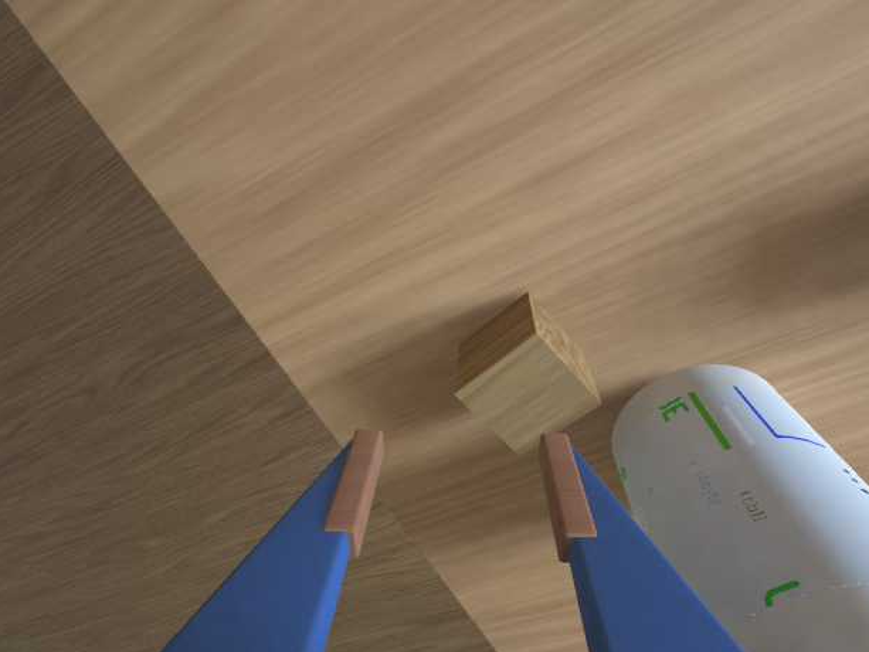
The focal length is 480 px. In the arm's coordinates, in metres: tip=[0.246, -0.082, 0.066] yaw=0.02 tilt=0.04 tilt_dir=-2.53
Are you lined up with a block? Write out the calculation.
Block: at (523, 376)
Where the gripper would land: (468, 335)
Offset right in the picture ≈ 0.018 m
Offset up in the picture ≈ 0.003 m
Picture right, in the arm's axes = (cos(yaw), sin(yaw)) = (cos(0.02), sin(0.02)) = (1.000, 0.020)
Picture up, in the arm's axes = (-sin(yaw), cos(yaw)) = (-0.020, 1.000)
Move = offset right · picture right + offset up · picture up = 0.018 · (1.000, 0.020) + 0.003 · (-0.020, 1.000) = (0.018, 0.003) m
Target = tip + move = (0.246, -0.082) + (0.018, 0.003) = (0.264, -0.079) m
Length of the move = √(0.018² + 0.003²) = 0.018 m
Lined up (within 0.02 m)? 0.018 < 0.02, so yes
